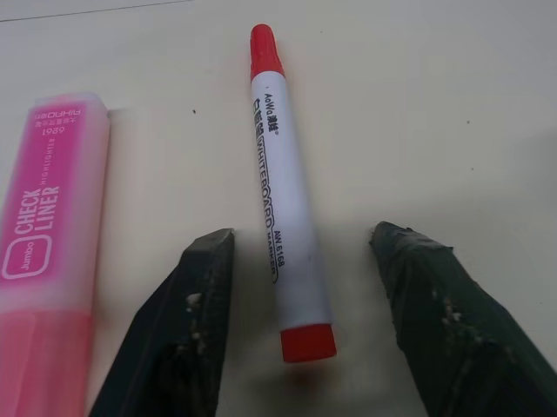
1. How broad is the red marker (centimetres)?
1.4
2. Estimate how far from the lens the red marker is. Report lengths in centimetres.
9.9
